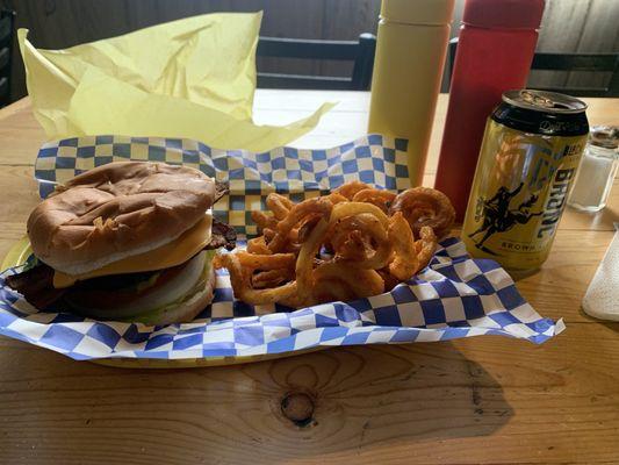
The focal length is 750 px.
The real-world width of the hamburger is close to 104 millimeters.
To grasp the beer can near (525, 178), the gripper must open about 61 millimeters.
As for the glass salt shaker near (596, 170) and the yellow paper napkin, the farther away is the yellow paper napkin.
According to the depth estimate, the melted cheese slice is 477 millimeters from the camera.
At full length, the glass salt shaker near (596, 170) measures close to 75 millimeters.
